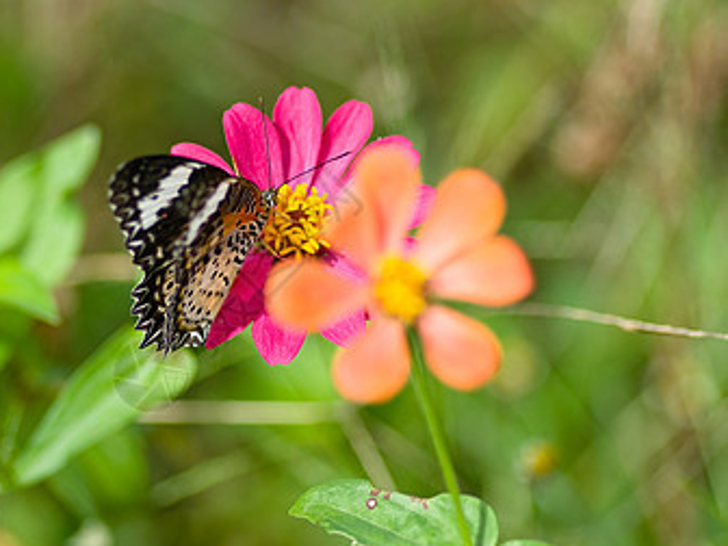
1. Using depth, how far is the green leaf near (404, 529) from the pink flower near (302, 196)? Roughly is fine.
Just about 7 cm.
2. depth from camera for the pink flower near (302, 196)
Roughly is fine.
That's 33 cm.
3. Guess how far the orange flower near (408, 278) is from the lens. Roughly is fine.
Estimated at 31 cm.
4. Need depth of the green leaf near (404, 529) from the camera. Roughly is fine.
Approximately 33 cm.
